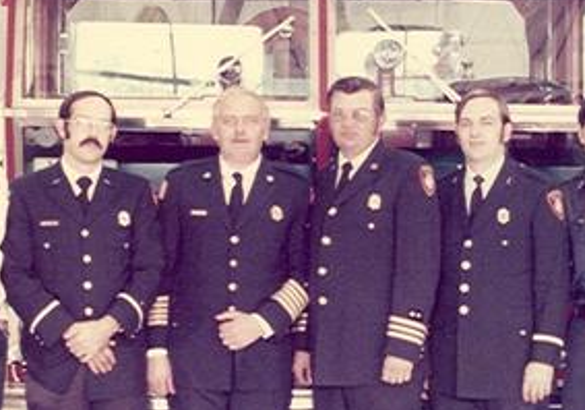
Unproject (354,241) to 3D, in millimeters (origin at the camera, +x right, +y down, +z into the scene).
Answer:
(203, 118, 5792)

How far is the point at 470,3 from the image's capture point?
721cm

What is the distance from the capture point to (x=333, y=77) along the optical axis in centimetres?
688

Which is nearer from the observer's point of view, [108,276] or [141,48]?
[108,276]

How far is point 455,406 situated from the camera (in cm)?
583

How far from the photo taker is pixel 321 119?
6773 mm

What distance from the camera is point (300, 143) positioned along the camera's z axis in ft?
22.9

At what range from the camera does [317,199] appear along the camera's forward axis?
19.5 feet

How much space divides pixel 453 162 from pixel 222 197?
152 cm

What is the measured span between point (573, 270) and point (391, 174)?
2.23 ft

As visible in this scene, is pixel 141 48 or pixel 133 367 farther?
pixel 141 48

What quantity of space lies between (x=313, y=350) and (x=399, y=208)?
1.81 feet

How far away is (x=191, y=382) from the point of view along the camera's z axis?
584 centimetres

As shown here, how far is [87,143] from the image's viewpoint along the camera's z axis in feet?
18.9

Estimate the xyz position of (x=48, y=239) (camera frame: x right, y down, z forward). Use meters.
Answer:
(-0.78, 0.11, 5.74)

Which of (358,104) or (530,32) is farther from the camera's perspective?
(530,32)

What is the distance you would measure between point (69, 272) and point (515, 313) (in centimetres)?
145

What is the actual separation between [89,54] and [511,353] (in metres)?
2.33

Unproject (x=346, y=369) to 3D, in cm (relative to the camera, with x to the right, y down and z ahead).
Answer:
(17, 54, 576)

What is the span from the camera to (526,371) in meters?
5.73

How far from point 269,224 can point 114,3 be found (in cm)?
170
